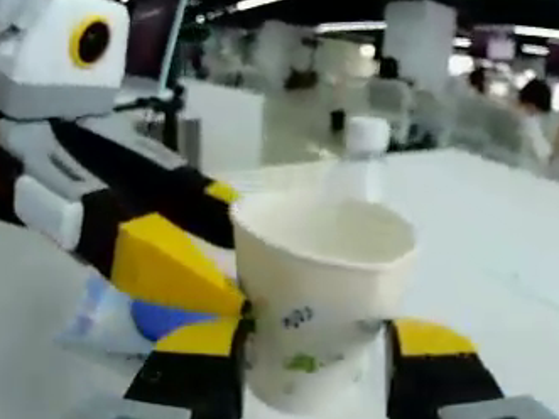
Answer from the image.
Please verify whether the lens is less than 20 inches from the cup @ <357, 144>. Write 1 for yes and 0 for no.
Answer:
1
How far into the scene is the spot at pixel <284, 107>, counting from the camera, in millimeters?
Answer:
approximately 5075 millimeters
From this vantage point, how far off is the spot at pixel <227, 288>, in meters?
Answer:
approximately 0.119 meters
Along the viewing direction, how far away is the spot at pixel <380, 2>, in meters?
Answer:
approximately 4.471 meters
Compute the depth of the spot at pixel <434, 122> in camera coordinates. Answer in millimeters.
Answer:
approximately 2939 millimeters
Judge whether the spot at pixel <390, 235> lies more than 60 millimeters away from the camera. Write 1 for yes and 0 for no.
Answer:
1
